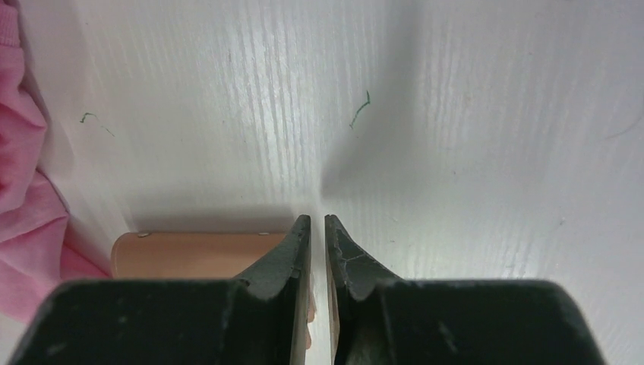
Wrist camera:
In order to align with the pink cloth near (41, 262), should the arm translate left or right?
Left
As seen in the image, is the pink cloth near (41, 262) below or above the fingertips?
Below
